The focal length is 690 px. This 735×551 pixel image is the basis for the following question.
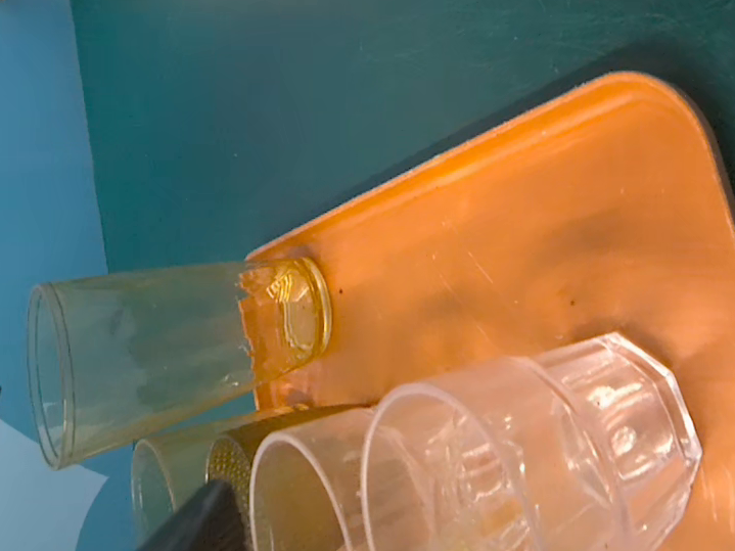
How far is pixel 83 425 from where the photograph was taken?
0.396m

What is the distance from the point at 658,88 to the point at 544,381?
9.8 centimetres

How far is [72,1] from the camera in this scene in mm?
858

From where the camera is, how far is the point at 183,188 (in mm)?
627

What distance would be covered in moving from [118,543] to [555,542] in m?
0.746

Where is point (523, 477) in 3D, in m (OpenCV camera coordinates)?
(0.044, 0.050, 0.198)

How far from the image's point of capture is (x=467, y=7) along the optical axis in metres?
0.303

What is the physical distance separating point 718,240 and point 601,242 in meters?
0.050

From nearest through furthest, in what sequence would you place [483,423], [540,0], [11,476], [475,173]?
[483,423]
[540,0]
[475,173]
[11,476]

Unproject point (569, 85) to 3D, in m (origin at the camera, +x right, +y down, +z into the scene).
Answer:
(0.081, -0.071, 0.261)

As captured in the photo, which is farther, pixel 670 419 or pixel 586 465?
pixel 670 419

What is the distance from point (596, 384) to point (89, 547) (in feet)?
2.431

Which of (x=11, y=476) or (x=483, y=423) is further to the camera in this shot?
(x=11, y=476)

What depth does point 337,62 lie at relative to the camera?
0.401 metres

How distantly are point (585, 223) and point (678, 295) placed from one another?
0.152ft

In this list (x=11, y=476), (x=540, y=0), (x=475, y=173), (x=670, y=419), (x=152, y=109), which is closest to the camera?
(x=670, y=419)

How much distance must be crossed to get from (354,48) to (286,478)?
0.205m

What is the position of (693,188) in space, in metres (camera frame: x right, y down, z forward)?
(0.112, -0.027, 0.220)

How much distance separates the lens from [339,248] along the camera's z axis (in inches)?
16.58

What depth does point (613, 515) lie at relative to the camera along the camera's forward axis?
207 mm

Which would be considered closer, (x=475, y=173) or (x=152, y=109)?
(x=475, y=173)

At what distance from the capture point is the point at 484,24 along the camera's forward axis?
295mm

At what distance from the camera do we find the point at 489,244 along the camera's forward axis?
31.2 centimetres
